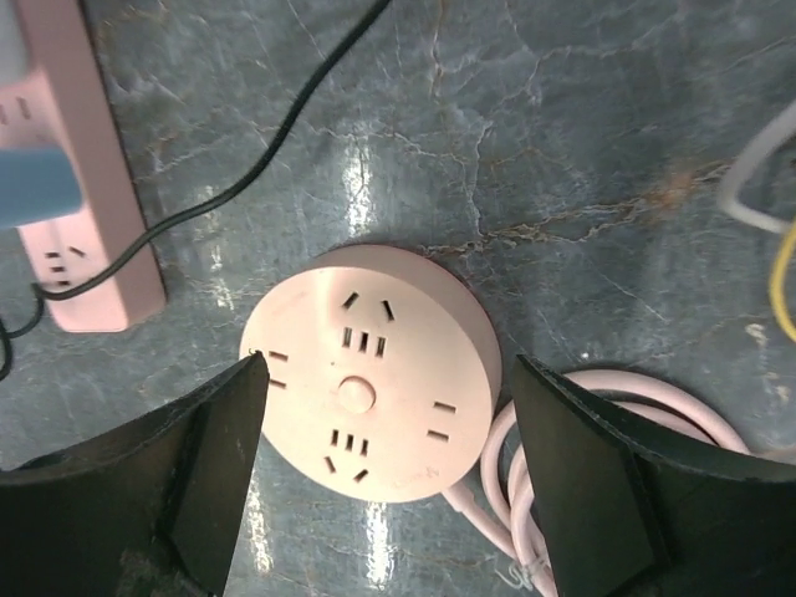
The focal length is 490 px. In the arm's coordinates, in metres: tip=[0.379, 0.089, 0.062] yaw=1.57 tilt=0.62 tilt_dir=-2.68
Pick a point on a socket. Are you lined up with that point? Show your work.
Socket: pixel (382, 351)
Where the gripper would land, going straight down: (407, 342)
Error right in the picture ≈ -0.009 m
Error up in the picture ≈ -0.006 m
Picture right, in the arm's axes = (cos(yaw), sin(yaw)) = (cos(1.57), sin(1.57)) = (0.001, 1.000)
Picture up, in the arm's axes = (-sin(yaw), cos(yaw)) = (-1.000, 0.001)
Move = error right × picture right + error up × picture up = -0.009 × (0.001, 1.000) + (-0.006) × (-1.000, 0.001) = (0.006, -0.009) m
Goal = tip + move = (0.379, 0.089) + (0.006, -0.009) = (0.385, 0.080) m
Distance to move = √(0.006² + (-0.009)²) = 0.011 m
Lined up (within 0.02 m)? 0.011 < 0.02, so yes
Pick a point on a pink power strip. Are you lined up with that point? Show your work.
Pink power strip: pixel (56, 105)
Where the gripper would land, going straight down: (407, 342)
Error right in the picture ≈ -0.135 m
Error up in the picture ≈ 0.079 m
Picture right, in the arm's axes = (cos(yaw), sin(yaw)) = (cos(1.57), sin(1.57)) = (0.001, 1.000)
Picture up, in the arm's axes = (-sin(yaw), cos(yaw)) = (-1.000, 0.001)
Move = error right × picture right + error up × picture up = -0.135 × (0.001, 1.000) + 0.079 × (-1.000, 0.001) = (-0.079, -0.135) m
Goal = tip + move = (0.379, 0.089) + (-0.079, -0.135) = (0.300, -0.046) m
Distance to move = √((-0.079)² + (-0.135)²) = 0.156 m
Lined up (within 0.02 m)? 0.156 ≥ 0.02, so no
